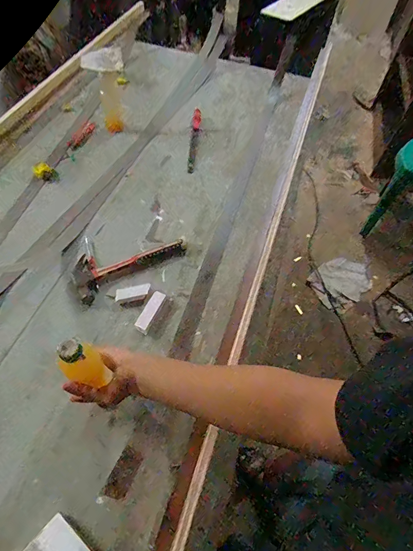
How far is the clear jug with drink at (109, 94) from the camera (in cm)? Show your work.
Opposite edges: (99, 49), (115, 132)
Real span across the view ≈ 25.4 cm
Span in pixels = sqrt((115 - 99)^2 + (132 - 49)^2) = 85 px
Focal length ≈ 340 px
Distance from the camera = focal length * real span / span in pixels = 340 * 25.4 / 85 = 101.6 cm
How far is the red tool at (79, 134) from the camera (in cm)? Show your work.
Opposite edges: (68, 148), (94, 123)
Real span across the view ≈ 11.3 cm
Span in pixels = sqrt((94 - 68)^2 + (148 - 123)^2) = 36 px
Distance from the camera = focal length * real span / span in pixels = 340 * 11.3 / 36 = 106.7 cm
